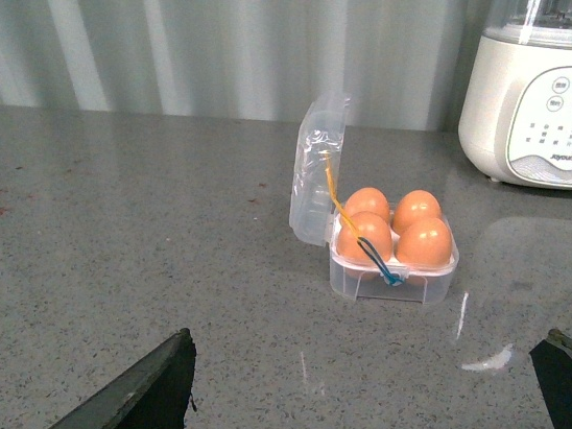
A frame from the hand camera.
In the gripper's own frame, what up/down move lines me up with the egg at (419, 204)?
0.065 m down
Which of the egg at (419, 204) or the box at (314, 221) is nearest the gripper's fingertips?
the box
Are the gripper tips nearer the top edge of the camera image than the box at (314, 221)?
no
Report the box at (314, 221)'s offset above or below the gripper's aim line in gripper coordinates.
0.060 m down
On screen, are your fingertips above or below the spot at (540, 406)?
above
